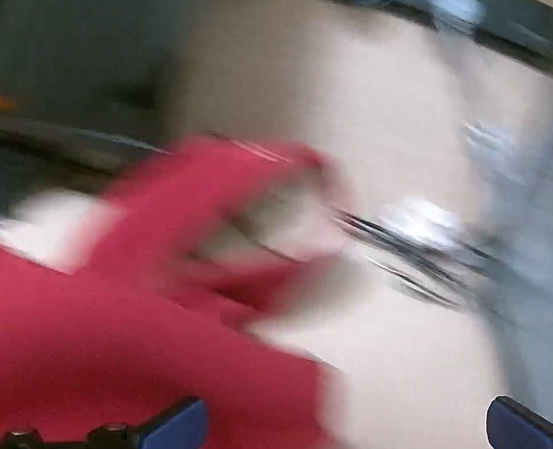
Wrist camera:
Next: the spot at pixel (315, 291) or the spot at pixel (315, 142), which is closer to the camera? The spot at pixel (315, 291).
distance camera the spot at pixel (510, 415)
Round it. 9 cm.
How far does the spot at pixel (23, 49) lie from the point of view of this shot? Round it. 47 cm.
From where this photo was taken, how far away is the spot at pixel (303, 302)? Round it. 36 cm.
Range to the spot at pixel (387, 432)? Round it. 24 cm.
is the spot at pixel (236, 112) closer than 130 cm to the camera Yes.
